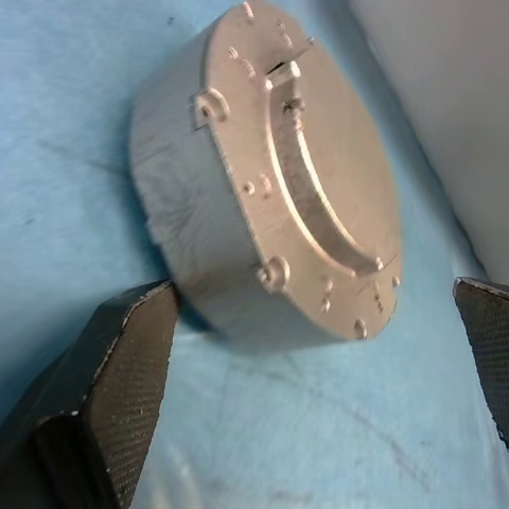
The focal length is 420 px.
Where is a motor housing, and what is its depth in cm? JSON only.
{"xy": [260, 203], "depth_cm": 8.9}
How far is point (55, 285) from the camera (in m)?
0.087
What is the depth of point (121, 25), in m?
0.124
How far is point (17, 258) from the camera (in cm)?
8.2
